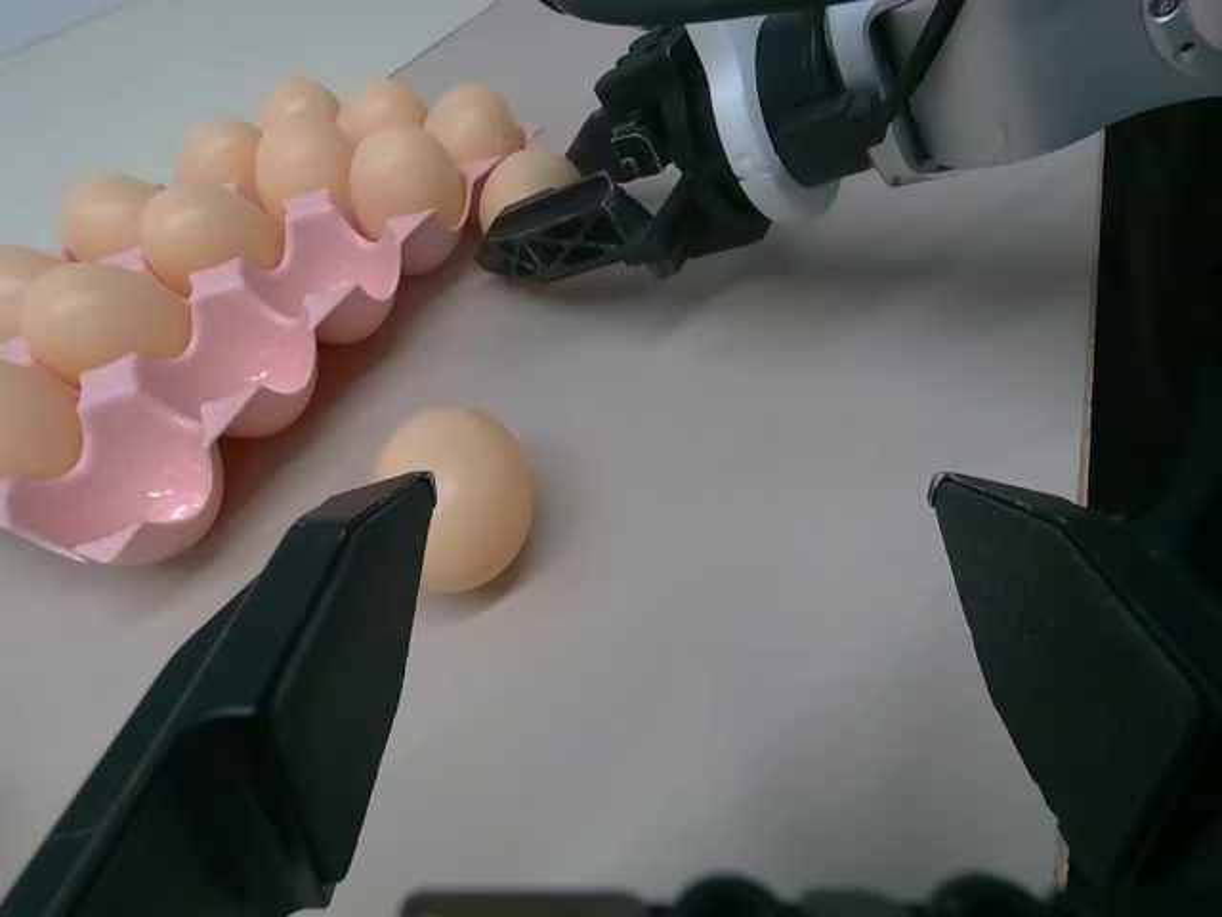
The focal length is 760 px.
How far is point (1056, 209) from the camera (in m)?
0.271
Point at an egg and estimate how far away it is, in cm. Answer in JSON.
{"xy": [478, 463], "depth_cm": 17.4}
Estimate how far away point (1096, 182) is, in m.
0.281
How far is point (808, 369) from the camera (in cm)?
22.9
